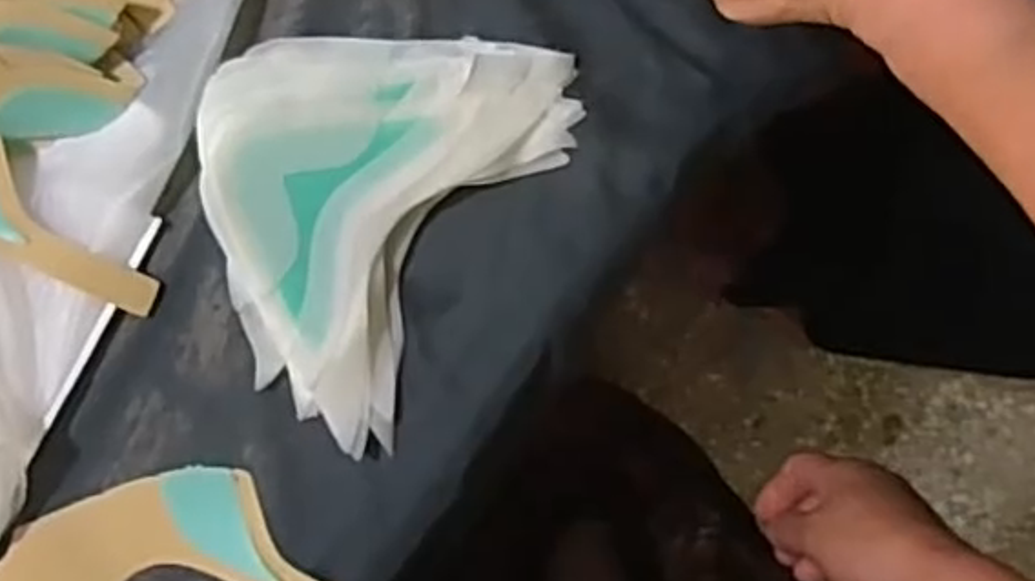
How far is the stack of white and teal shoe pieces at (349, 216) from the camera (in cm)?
53.7
